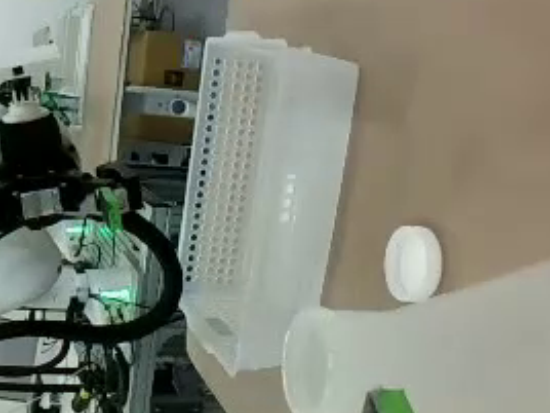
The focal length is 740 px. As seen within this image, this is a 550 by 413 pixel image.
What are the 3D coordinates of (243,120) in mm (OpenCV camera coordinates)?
(-33, -92, 787)

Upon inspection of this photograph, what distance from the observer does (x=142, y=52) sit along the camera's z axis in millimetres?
3744

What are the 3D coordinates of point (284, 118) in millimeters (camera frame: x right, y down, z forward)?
(8, -70, 589)

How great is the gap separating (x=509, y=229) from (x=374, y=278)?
157mm

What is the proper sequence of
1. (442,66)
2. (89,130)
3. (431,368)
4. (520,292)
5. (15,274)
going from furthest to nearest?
(89,130)
(15,274)
(442,66)
(520,292)
(431,368)

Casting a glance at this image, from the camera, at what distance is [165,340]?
6.501 feet

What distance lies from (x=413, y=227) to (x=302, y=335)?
23.0 centimetres

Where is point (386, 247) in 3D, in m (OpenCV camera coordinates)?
(0.086, 0.031, 0.564)

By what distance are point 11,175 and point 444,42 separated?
13.38 inches

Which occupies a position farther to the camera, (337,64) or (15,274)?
(15,274)

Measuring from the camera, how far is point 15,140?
1.828ft

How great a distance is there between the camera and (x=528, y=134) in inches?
16.80

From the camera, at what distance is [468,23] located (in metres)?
0.485

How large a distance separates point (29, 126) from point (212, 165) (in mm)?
263

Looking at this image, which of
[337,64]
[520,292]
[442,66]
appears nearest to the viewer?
[520,292]

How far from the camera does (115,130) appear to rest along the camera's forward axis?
5.550 ft

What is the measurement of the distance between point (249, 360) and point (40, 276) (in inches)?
9.51

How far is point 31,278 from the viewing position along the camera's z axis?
716 mm

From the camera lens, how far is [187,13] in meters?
4.306

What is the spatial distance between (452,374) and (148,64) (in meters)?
3.638

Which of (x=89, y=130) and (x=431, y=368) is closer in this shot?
(x=431, y=368)

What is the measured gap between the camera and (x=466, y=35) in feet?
1.597
